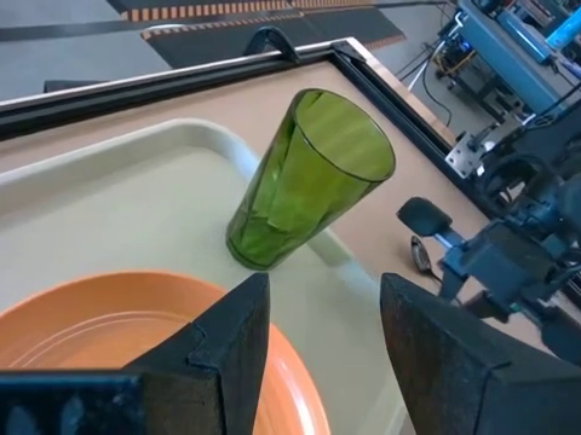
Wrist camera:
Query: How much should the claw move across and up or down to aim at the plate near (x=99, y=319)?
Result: Left by 14.5 centimetres, down by 10.2 centimetres.
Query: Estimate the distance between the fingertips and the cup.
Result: 15.8 centimetres.
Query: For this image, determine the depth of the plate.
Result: 27.4 centimetres.
